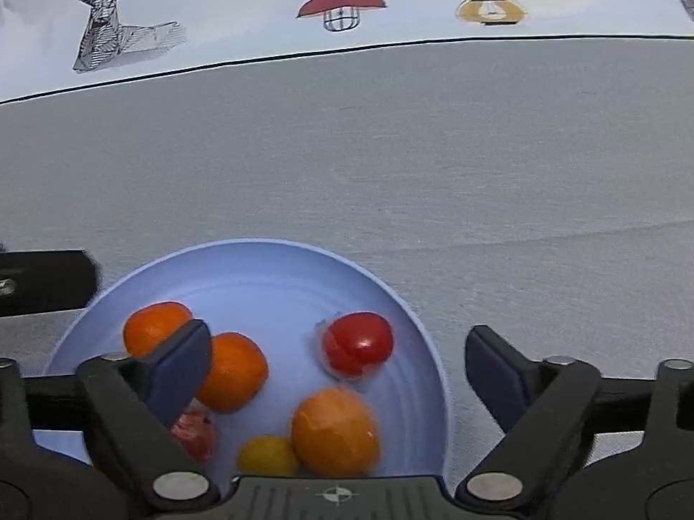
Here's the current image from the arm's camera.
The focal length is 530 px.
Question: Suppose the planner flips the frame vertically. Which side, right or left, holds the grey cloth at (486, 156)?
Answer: right

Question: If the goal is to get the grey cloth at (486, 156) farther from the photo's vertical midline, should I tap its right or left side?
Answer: left

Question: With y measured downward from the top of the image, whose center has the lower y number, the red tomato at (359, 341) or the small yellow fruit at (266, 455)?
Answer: the red tomato

